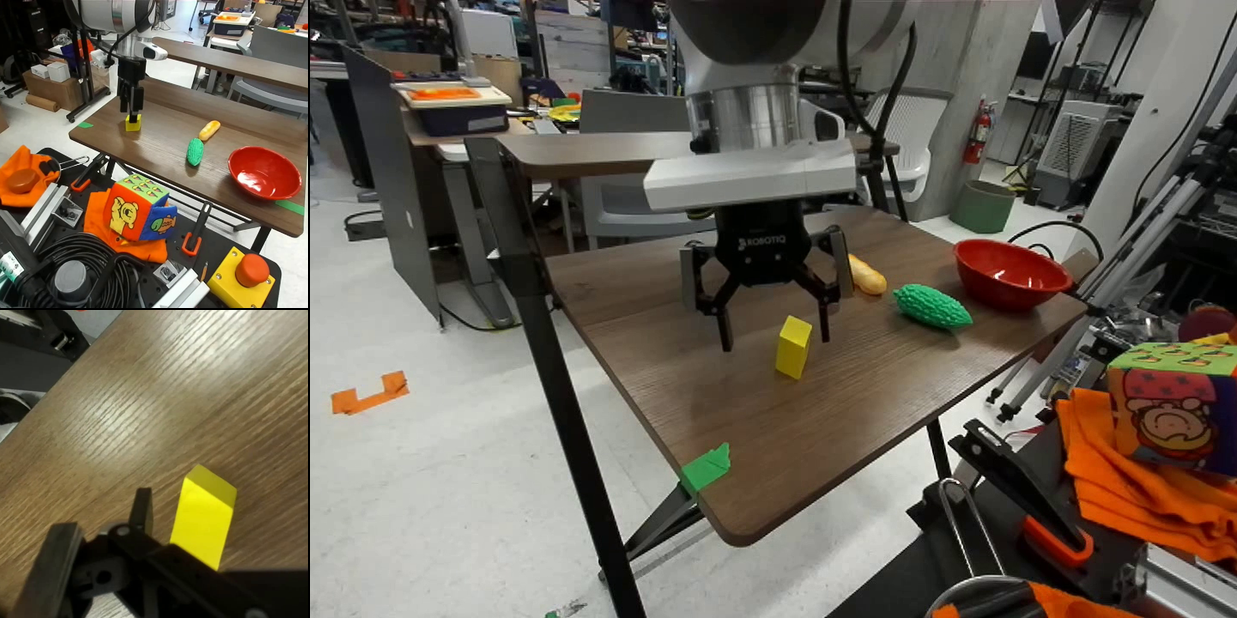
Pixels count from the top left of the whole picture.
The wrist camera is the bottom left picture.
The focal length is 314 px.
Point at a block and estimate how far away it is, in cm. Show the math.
Position in the image: (204, 518)
Endpoints: (176, 508), (231, 523)
Size in pixels = √((231 - 176)² + (523 - 508)²) = 57 px
True size ≈ 2.9 cm
Distance = focal length × true size / size in pixels = 314 × 2.9 / 57 = 16.0 cm
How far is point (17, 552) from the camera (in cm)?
24.2
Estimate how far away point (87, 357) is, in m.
0.206
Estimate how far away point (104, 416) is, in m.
0.209
